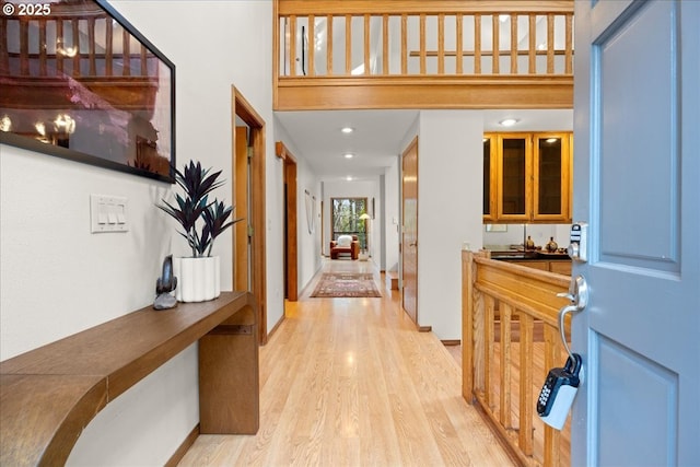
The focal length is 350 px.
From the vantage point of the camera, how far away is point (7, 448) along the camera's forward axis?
0.55 meters

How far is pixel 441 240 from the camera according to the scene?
11.6 ft

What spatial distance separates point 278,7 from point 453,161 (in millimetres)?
2359

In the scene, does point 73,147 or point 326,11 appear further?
point 326,11

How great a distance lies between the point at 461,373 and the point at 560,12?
3581 mm

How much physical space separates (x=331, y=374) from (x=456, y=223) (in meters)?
1.91

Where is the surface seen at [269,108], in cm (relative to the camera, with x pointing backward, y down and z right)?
(-347, -124, -80)

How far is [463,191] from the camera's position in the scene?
3.52 metres

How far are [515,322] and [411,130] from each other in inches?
99.4

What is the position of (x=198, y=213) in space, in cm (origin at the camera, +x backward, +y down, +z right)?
(-146, -8, -63)

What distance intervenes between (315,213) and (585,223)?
7.20m

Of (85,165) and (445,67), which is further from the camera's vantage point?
(445,67)

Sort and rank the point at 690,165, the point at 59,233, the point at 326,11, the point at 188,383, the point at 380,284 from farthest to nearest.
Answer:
the point at 380,284
the point at 326,11
the point at 188,383
the point at 59,233
the point at 690,165

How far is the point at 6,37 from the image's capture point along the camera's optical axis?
833 millimetres

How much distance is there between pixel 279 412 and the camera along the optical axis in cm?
209

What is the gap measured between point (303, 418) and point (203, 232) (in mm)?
1245

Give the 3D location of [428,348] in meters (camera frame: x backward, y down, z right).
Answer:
(-3.13, 1.03, 0.70)

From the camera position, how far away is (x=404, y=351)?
3062 mm

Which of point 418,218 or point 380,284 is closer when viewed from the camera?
point 418,218

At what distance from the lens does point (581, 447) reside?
876 millimetres

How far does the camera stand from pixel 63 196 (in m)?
1.01

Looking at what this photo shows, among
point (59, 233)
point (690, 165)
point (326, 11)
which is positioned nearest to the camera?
point (690, 165)

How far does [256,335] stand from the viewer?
1.88m
